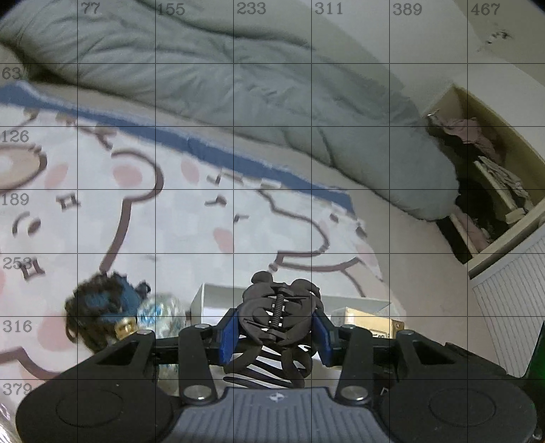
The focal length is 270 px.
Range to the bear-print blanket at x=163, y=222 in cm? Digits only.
32.5
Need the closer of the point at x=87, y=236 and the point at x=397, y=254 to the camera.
point at x=87, y=236
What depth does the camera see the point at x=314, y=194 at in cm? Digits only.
57.4
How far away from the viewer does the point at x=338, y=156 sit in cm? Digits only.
74.4
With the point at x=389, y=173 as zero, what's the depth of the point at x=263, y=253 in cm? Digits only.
-44.8
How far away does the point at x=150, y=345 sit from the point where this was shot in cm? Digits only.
8.1
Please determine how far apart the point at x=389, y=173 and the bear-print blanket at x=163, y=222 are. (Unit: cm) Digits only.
76.0
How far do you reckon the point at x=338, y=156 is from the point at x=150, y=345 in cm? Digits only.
74.2
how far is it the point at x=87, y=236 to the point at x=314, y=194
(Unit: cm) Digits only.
45.1
